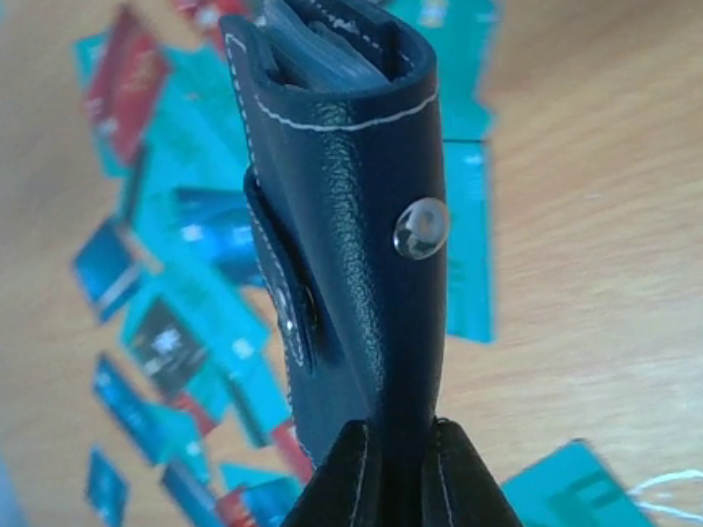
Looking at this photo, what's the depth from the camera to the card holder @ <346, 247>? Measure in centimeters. ~7.1 cm
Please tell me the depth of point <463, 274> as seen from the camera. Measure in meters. ~0.263 m
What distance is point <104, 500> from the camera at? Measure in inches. ~23.1 in
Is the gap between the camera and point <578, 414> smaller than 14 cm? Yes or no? no
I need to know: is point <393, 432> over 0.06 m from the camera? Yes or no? yes
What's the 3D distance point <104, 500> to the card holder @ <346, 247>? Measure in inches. ~23.5 in
